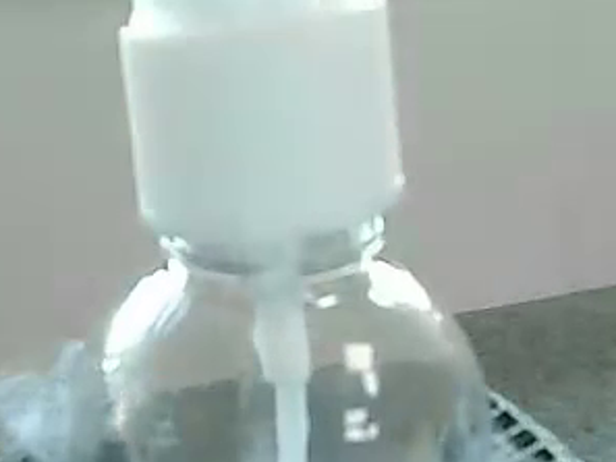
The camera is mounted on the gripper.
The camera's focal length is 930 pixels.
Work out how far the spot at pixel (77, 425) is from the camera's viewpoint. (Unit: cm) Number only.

10.3

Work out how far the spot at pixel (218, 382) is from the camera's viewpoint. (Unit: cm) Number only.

9.3

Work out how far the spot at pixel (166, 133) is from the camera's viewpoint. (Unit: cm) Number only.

8.7

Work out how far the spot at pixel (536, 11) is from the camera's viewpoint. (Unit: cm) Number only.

54.9

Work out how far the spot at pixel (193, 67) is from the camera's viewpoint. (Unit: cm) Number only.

8.4

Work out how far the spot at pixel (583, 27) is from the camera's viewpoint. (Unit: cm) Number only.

56.6

